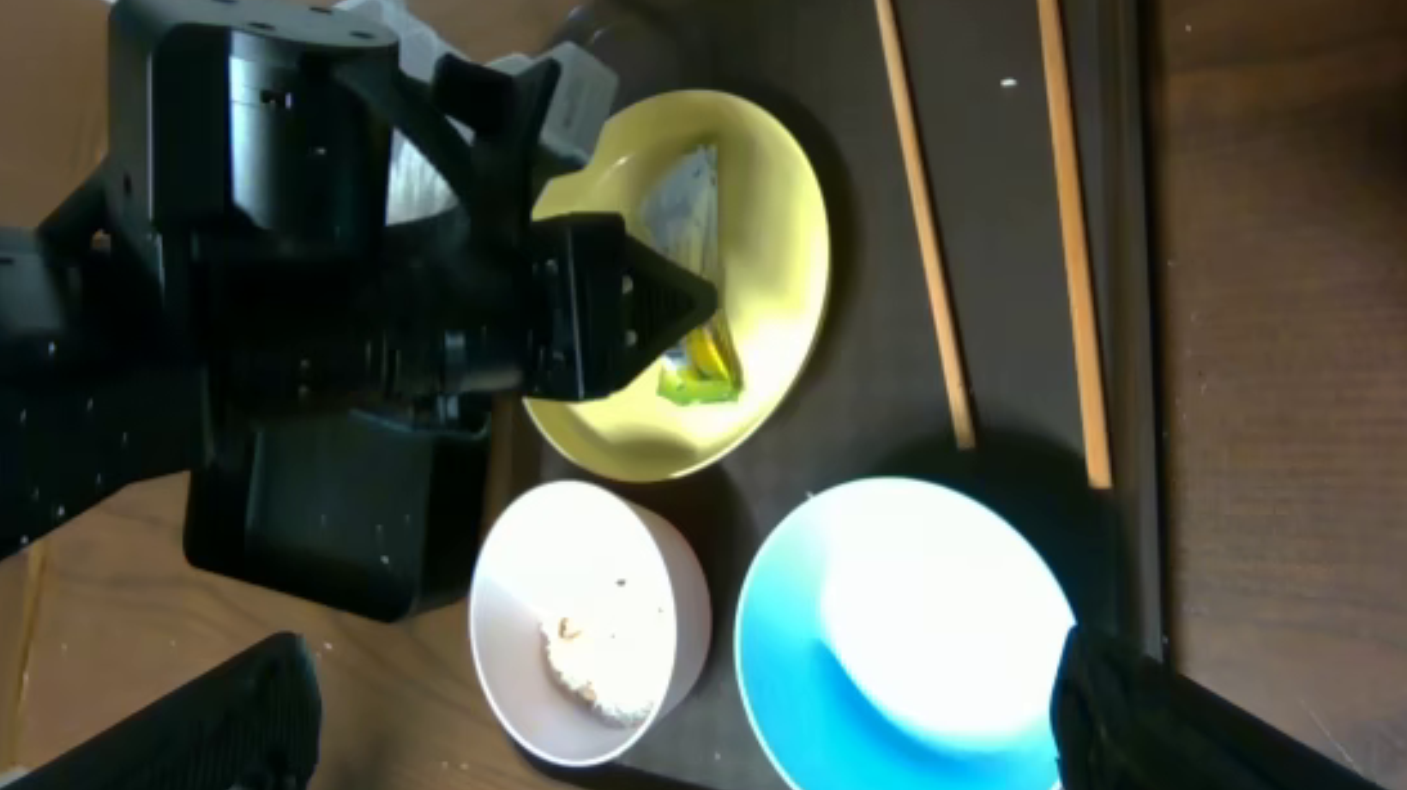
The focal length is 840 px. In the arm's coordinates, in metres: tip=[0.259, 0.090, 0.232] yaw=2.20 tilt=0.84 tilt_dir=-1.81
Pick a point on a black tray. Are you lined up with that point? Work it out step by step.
Black tray: pixel (747, 19)
Where the gripper would land if it went straight down: (1081, 602)
Offset right in the image ≈ -0.126 m
Offset up in the image ≈ 0.266 m
Image right, in the arm's axes = (cos(yaw), sin(yaw)) = (cos(2.20), sin(2.20)) = (-0.589, 0.808)
Image up, in the arm's axes = (-sin(yaw), cos(yaw)) = (-0.808, -0.589)
Move = offset right × image right + offset up × image up = -0.126 × (-0.589, 0.808) + 0.266 × (-0.808, -0.589) = (-0.141, -0.258) m
Goal = tip + move = (0.259, 0.090) + (-0.141, -0.258) = (0.118, -0.168) m
Distance to move = √((-0.141)² + (-0.258)²) = 0.294 m
Lined up (within 0.02 m)? 0.294 ≥ 0.02, so no
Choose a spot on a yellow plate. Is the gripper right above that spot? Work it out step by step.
Yellow plate: pixel (639, 438)
Where the gripper would land if it went straight down: (1081, 602)
Offset right in the image ≈ -0.190 m
Offset up in the image ≈ 0.069 m
Image right, in the arm's axes = (cos(yaw), sin(yaw)) = (cos(2.20), sin(2.20)) = (-0.589, 0.808)
Image up, in the arm's axes = (-sin(yaw), cos(yaw)) = (-0.808, -0.589)
Move = offset right × image right + offset up × image up = -0.190 × (-0.589, 0.808) + 0.069 × (-0.808, -0.589) = (0.056, -0.194) m
Goal = tip + move = (0.259, 0.090) + (0.056, -0.194) = (0.315, -0.104) m
Distance to move = √(0.056² + (-0.194)²) = 0.202 m
Lined up (within 0.02 m)? 0.202 ≥ 0.02, so no
